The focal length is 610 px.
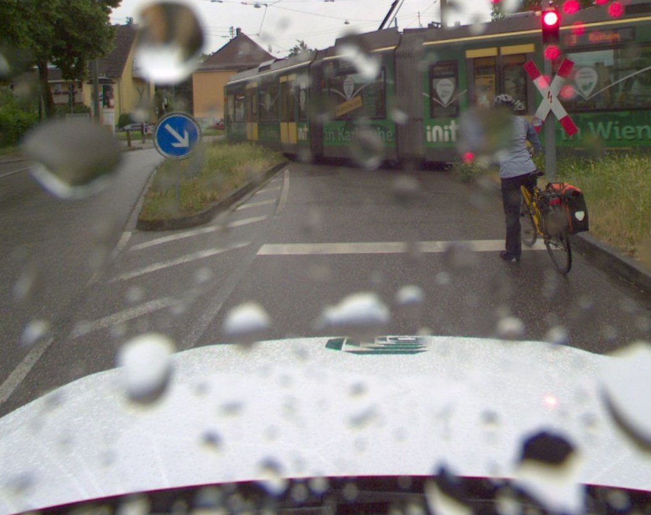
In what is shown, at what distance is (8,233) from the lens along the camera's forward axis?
29.5 ft

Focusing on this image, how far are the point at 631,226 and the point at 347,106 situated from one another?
33.0 ft

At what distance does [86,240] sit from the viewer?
8698 millimetres

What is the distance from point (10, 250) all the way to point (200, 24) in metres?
3.78

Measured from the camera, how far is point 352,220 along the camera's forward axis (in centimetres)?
840

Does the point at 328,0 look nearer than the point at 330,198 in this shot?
No

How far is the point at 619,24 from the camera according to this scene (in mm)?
8606

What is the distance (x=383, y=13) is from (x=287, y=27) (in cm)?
781

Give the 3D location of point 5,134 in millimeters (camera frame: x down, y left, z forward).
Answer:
(-6866, 17629, 34404)

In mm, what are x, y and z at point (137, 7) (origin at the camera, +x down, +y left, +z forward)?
(-3458, 2666, 8243)

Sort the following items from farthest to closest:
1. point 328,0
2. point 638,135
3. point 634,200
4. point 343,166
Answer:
point 328,0 > point 343,166 > point 638,135 > point 634,200

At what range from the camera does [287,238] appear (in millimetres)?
9087

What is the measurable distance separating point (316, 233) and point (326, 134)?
26.3ft

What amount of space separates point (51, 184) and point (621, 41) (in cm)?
1003

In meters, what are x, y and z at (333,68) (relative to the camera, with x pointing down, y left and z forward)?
(-5.01, -0.21, 15.86)

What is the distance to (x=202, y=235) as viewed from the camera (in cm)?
903

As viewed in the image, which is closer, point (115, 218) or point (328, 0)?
point (115, 218)

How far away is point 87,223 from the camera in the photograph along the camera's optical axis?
28.9 ft

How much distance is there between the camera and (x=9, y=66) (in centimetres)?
3080

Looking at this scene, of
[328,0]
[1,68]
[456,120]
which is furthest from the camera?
[1,68]

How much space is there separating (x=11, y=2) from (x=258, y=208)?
17338 millimetres

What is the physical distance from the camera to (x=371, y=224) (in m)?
8.12

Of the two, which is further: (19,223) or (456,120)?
(456,120)
